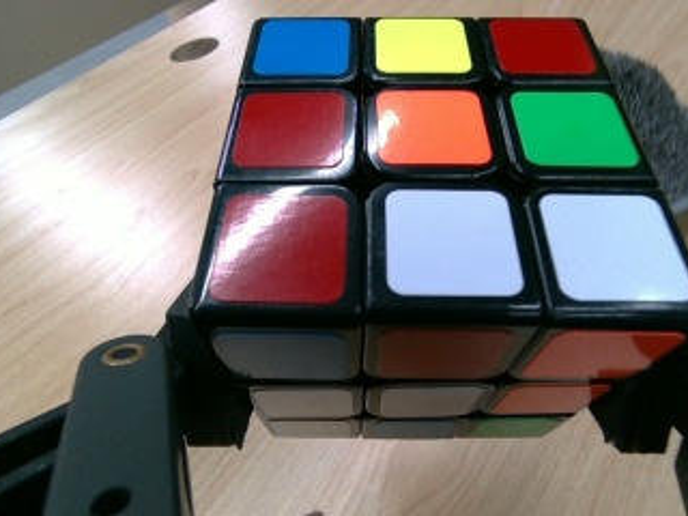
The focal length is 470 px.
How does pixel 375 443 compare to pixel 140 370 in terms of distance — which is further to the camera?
pixel 375 443

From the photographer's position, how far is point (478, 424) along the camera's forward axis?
0.097 m

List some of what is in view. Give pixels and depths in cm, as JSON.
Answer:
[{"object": "cube", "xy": [441, 203], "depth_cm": 6.4}, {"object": "grey cloth", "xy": [678, 130], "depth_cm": 21.1}]

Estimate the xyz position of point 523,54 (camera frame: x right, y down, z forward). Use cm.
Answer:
(3.1, -3.5, 7.9)

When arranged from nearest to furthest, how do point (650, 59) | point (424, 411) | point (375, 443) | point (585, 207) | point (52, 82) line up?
point (585, 207), point (424, 411), point (375, 443), point (650, 59), point (52, 82)

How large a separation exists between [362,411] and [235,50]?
1.382ft

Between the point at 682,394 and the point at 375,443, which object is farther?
the point at 375,443

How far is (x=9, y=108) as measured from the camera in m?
1.323

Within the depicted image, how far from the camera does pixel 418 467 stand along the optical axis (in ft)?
0.528

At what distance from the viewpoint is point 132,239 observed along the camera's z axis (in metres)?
0.274

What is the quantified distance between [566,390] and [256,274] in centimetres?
5.6

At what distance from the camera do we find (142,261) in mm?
260

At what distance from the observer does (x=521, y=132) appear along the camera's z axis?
70mm

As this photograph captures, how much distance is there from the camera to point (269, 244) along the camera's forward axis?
62mm

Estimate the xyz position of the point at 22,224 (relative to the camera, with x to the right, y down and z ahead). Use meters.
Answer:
(-0.207, -0.021, 0.305)

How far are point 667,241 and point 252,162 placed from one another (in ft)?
0.191

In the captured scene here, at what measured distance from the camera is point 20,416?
0.207 metres

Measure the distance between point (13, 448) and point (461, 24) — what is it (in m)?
0.099
